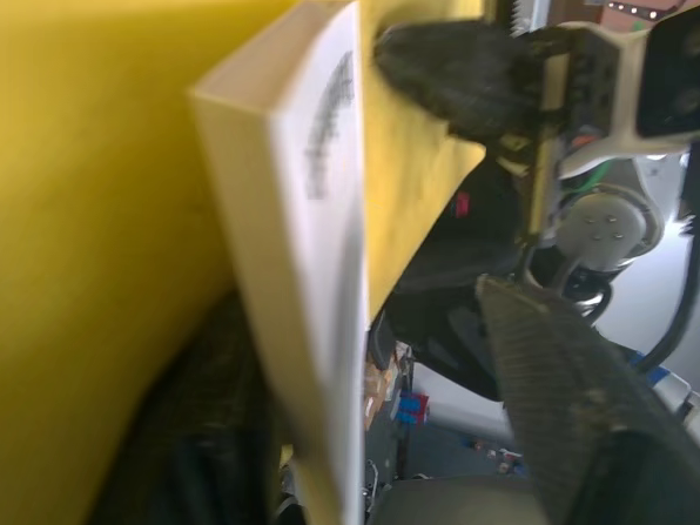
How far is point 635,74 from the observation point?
165 millimetres

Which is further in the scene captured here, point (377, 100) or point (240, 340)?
point (377, 100)

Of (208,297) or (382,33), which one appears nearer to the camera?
(208,297)

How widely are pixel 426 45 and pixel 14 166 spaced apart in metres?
0.114

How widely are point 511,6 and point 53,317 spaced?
0.182m

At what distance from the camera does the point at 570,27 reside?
165 millimetres

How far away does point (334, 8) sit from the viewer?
0.243 feet

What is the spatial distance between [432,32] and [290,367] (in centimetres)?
11.1

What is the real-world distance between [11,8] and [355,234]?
60 millimetres

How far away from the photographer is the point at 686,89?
0.488 ft

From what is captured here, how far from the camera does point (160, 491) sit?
54mm

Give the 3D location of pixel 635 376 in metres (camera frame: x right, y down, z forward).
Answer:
(0.040, 0.016, 0.064)

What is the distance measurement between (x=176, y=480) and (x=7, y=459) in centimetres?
1.8

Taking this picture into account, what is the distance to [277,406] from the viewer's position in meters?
0.066

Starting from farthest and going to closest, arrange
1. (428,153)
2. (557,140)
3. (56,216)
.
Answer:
(428,153)
(557,140)
(56,216)

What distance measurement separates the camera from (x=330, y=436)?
0.069m

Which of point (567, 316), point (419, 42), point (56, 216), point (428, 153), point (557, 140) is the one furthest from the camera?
point (428, 153)

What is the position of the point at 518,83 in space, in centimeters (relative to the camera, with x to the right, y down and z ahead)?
(5.7, -6.1, 15.7)

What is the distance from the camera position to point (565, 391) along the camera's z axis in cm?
6.5

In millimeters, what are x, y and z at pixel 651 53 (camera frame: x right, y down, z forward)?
(105, -73, 161)

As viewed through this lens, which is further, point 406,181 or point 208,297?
point 406,181

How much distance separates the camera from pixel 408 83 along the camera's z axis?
5.48 inches
